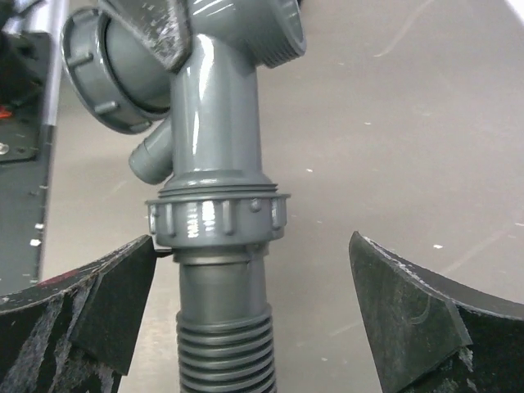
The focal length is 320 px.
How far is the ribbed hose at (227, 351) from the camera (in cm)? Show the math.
Physical size ~ 4.1 cm
Edges: (178, 355), (272, 349)
Apparent size = sqrt((272 - 178)**2 + (355 - 349)**2) = 94 px
Depth = focal length * physical size / apparent size = 320 * 4.1 / 94 = 14.0 cm
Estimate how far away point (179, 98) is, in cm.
14.2
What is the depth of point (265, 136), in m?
0.386
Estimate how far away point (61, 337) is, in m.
0.076
